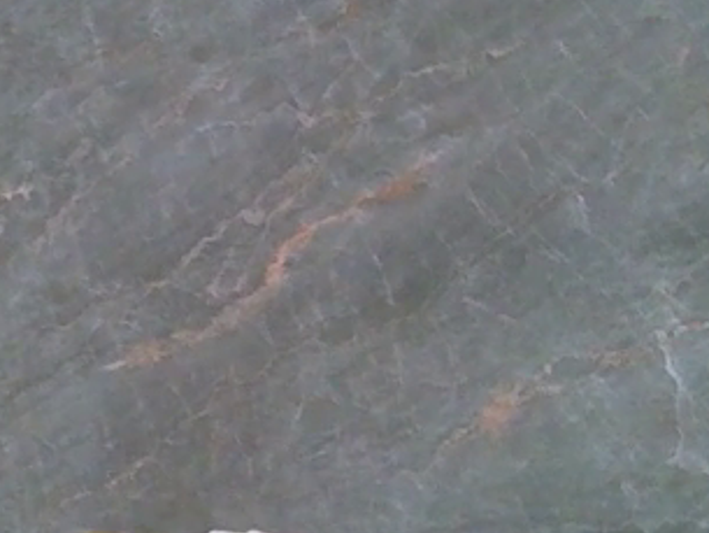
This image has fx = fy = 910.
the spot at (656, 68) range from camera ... 34.6 cm
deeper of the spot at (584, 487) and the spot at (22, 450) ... the spot at (22, 450)
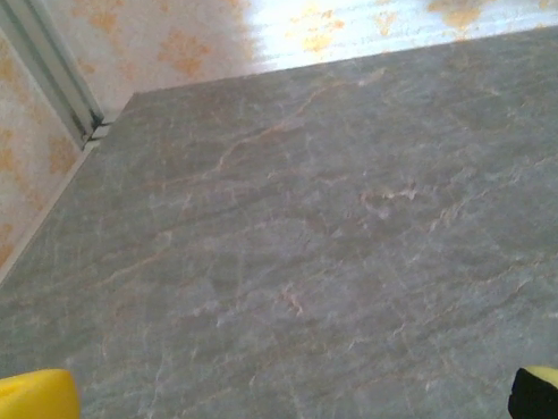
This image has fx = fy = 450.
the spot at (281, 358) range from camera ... 23.2 cm
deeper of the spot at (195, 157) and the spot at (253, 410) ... the spot at (195, 157)
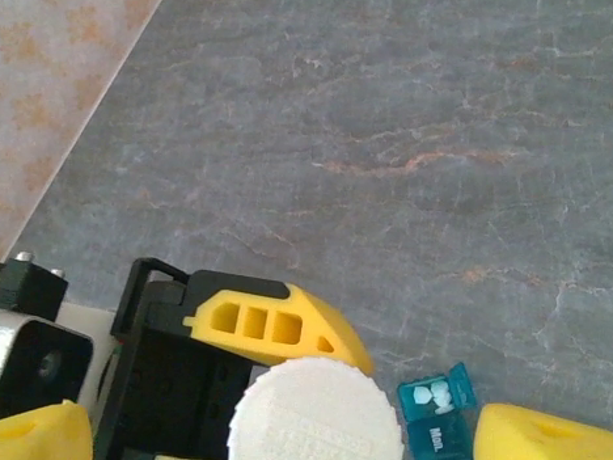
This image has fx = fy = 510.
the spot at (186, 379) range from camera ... 20.5 cm
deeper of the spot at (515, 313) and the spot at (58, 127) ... the spot at (58, 127)
